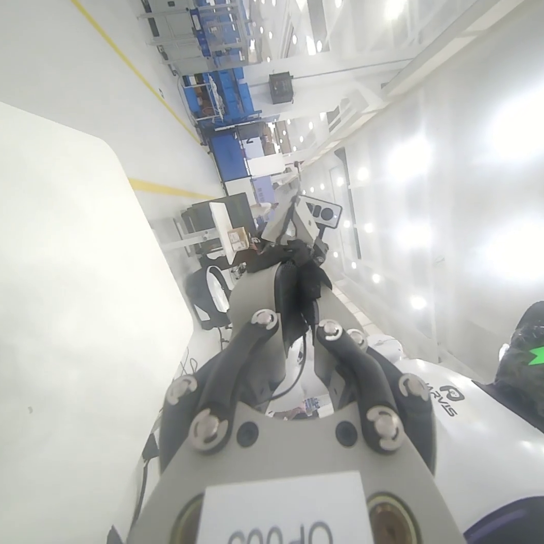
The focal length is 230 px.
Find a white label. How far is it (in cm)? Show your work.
Position in the image: (323, 509)
Endpoints: (202, 507), (366, 507)
Size in the image = 366 - 202 = 164 px
Physical size ≈ 3.4 cm
Depth = focal length * physical size / size in the image = 230 * 3.4 / 164 = 4.8 cm
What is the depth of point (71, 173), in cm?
45.2
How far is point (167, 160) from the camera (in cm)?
304.3
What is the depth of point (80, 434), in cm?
32.1
